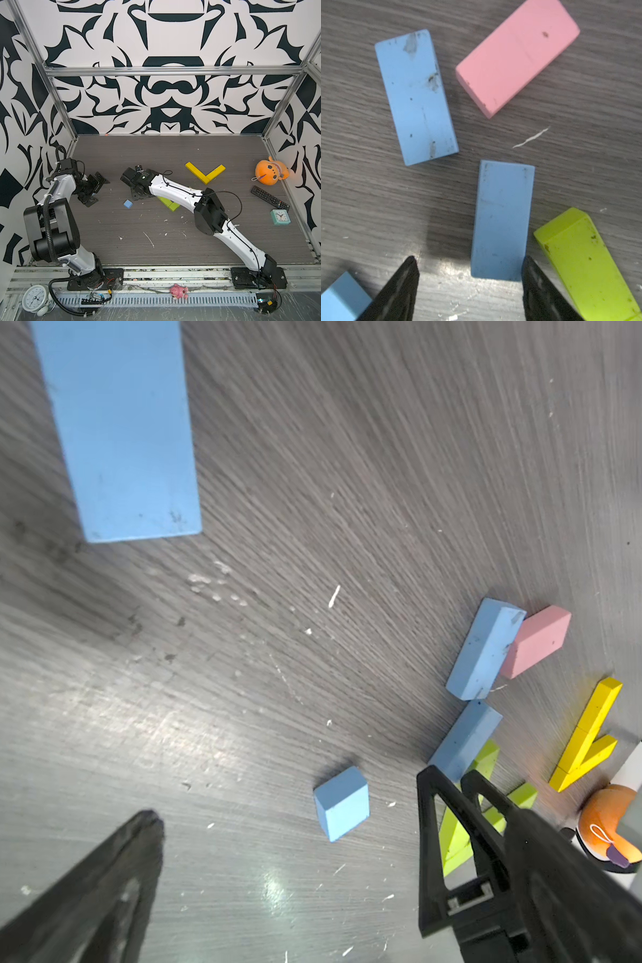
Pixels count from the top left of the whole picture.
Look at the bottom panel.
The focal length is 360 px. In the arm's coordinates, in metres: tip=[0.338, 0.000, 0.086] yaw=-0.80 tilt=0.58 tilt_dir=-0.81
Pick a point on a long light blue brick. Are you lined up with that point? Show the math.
Long light blue brick: at (121, 427)
Going straight down, the gripper lands at: (233, 690)
Error right in the picture ≈ -0.022 m
Error up in the picture ≈ 0.089 m
Picture right, in the arm's axes = (cos(yaw), sin(yaw)) = (cos(-0.80), sin(-0.80)) = (0.697, -0.717)
Picture up, in the arm's axes = (-sin(yaw), cos(yaw)) = (0.717, 0.697)
Move = error right × picture right + error up × picture up = -0.022 × (0.697, -0.717) + 0.089 × (0.717, 0.697) = (0.048, 0.078) m
Target = tip + move = (0.338, 0.000) + (0.048, 0.078) = (0.386, 0.078) m
Distance to move = √(0.048² + 0.078²) = 0.092 m
Lined up (within 0.02 m)? 0.092 ≥ 0.02, so no
